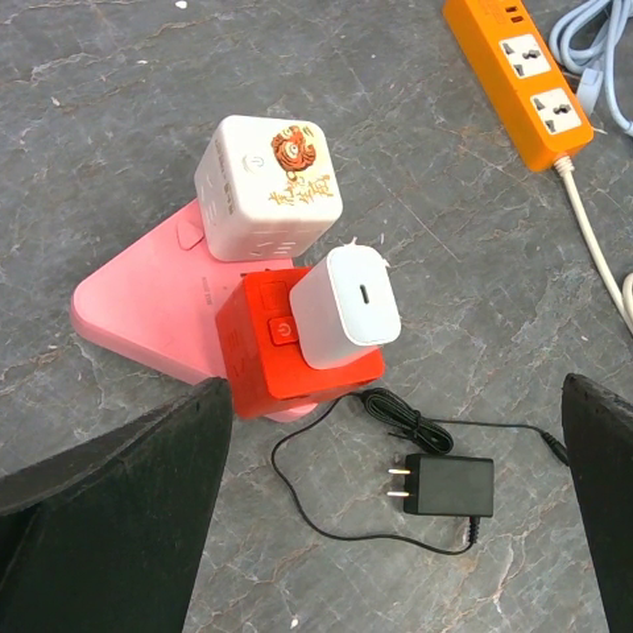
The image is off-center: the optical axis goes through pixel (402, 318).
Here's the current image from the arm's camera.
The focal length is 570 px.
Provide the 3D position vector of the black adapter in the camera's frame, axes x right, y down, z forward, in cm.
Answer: (2.7, 9.5, 33.1)
